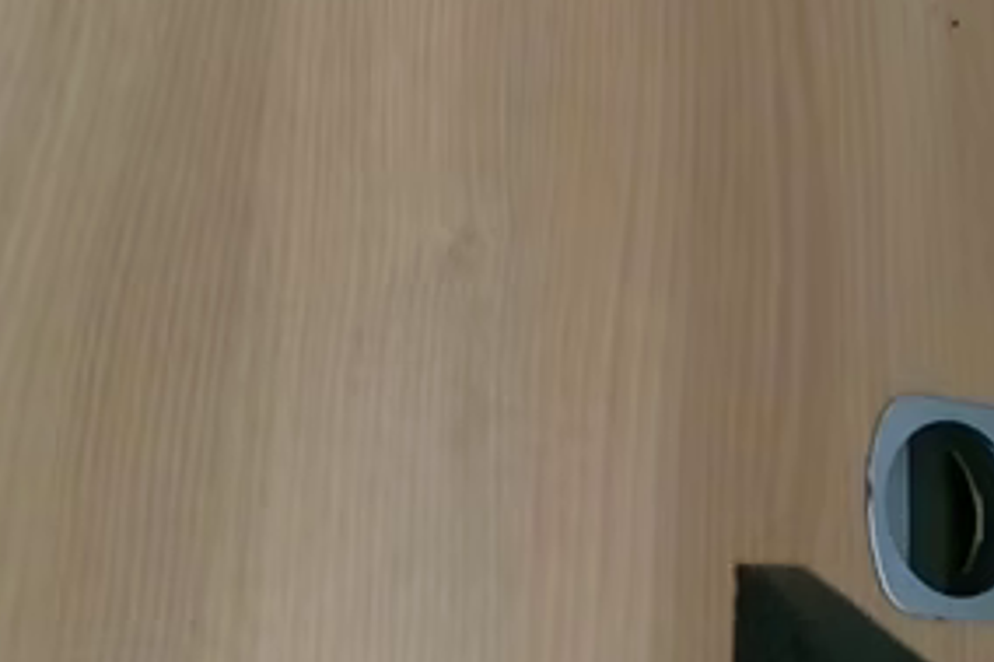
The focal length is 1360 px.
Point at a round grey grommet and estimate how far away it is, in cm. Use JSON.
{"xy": [967, 492], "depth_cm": 43.5}
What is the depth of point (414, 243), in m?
0.378
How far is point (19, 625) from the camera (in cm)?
31.7
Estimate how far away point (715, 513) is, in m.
0.399
